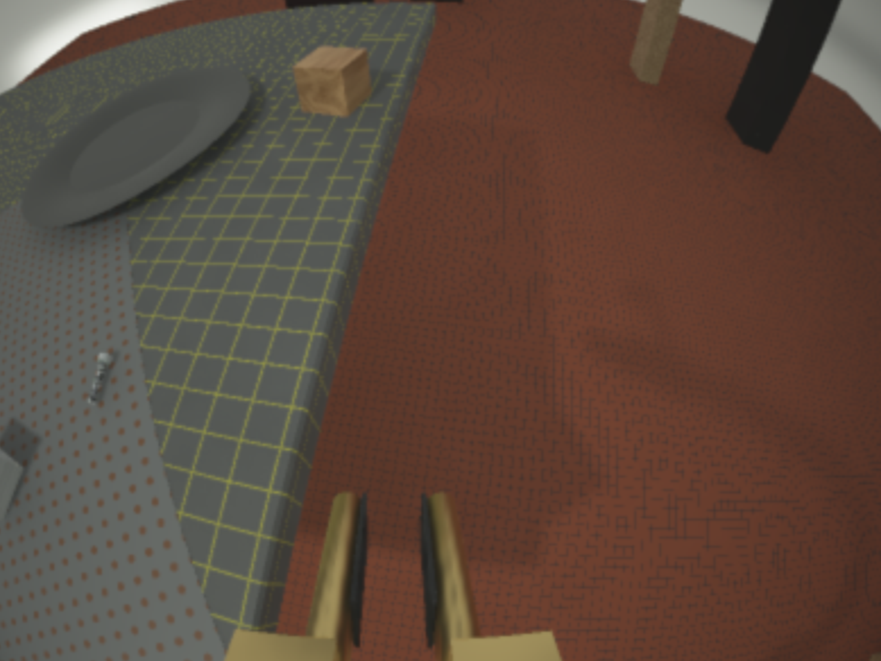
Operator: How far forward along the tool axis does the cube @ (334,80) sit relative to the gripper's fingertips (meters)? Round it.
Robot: 0.20 meters
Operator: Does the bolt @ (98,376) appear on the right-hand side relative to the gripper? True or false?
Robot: false
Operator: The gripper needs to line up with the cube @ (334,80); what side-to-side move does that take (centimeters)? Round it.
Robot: left: 4 centimeters
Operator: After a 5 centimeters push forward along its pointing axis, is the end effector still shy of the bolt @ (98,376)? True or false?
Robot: true
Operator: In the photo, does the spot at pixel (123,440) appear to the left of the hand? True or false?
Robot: true
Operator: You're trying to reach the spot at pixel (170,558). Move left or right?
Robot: left
